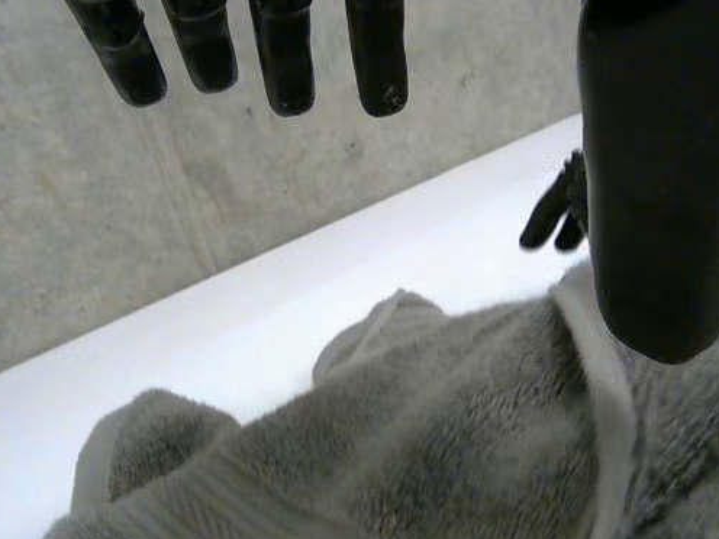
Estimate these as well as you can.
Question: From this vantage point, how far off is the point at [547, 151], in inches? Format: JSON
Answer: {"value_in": 29.0}

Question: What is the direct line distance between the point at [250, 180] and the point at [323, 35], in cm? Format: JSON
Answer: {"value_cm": 19.0}

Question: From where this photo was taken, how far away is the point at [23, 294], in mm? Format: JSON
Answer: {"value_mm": 532}

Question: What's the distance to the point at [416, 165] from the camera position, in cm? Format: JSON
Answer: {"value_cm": 74.6}

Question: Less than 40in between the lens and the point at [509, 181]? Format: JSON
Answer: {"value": true}

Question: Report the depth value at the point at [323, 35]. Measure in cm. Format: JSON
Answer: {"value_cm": 64.7}

